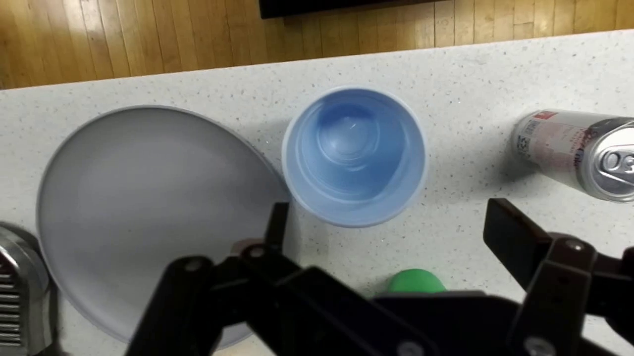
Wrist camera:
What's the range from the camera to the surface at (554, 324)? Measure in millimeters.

74 mm

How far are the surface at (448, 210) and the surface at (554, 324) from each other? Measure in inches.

11.6 in

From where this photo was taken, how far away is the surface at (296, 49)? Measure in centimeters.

118.1 cm

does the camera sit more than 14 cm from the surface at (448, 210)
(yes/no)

yes

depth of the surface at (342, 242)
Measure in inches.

14.6 in

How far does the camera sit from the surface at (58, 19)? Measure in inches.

47.7 in

